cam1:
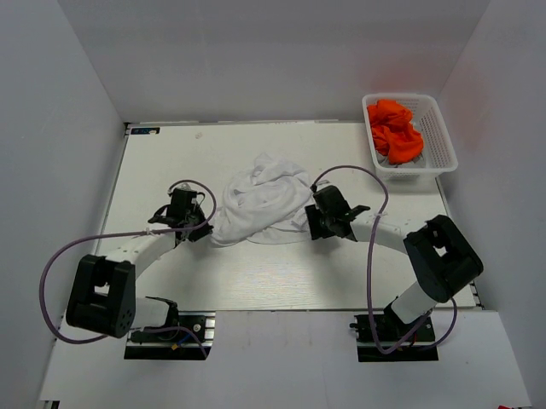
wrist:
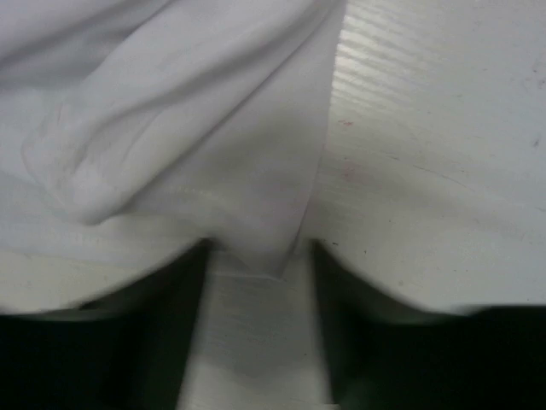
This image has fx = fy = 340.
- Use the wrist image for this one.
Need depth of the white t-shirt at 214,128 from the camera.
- 13.6 cm.
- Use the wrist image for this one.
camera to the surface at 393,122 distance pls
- 13.2 cm.
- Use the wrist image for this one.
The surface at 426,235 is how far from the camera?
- 14.5 cm.
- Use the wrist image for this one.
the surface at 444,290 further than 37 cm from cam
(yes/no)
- No.
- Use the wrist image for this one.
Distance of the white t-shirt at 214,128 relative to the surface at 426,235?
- 10.1 cm.
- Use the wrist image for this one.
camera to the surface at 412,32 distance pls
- 12.2 cm.
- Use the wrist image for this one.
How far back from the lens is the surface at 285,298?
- 15.7 cm.
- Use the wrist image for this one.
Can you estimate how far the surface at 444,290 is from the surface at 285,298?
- 7.4 cm.
